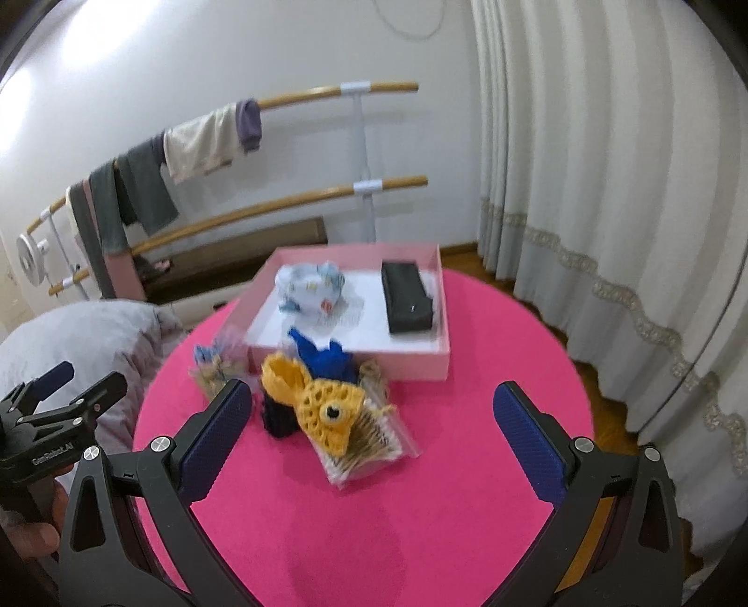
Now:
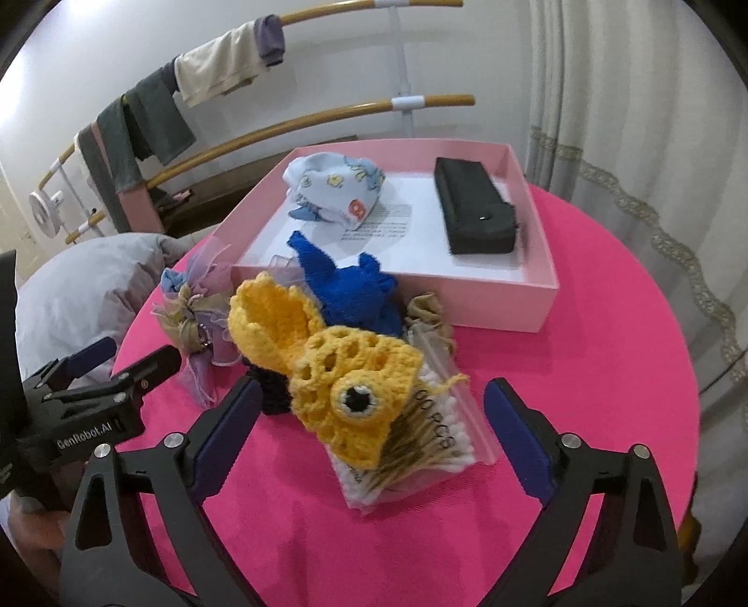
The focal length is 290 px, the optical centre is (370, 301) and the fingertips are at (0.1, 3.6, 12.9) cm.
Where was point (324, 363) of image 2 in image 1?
[315, 396]
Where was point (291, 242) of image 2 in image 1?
[290, 334]
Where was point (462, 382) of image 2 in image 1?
[392, 409]
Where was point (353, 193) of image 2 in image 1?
[323, 295]
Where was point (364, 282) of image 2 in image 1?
[333, 356]
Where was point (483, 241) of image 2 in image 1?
[411, 323]
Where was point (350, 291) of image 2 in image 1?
[325, 361]
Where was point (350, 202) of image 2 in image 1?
[321, 301]
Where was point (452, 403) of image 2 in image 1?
[385, 420]
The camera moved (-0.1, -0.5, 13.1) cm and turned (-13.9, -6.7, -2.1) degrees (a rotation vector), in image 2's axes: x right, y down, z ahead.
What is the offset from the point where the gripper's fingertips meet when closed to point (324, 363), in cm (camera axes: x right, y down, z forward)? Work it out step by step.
In image 1: (315, 396)
Lens distortion: too large to triangulate
Depth ≈ 11.9 cm
Right of the camera = (x − centre x) × depth / focal length = (324 − 370) × 11.9 / 290 = -1.9 cm
Down from the camera = (y − centre y) × depth / focal length = (363 − 301) × 11.9 / 290 = 2.5 cm
Offset = (right, down, depth) − fingertips = (-1.9, 2.5, 11.9) − (0.1, 3.6, 12.9) = (-2.0, -1.1, -1.0) cm
Is that point where the fingertips would close? maybe
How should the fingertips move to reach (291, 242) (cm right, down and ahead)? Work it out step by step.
In image 1: (290, 334)
Lens distortion: too large to triangulate
Depth ≈ 16.2 cm
Right of the camera ≈ -4.6 cm
Down from the camera ≈ -3.4 cm
Offset = (right, down, depth) − fingertips = (-4.6, -3.4, 16.2) − (0.1, 3.6, 12.9) = (-4.7, -7.0, 3.3) cm
Is that point where the fingertips would close? no
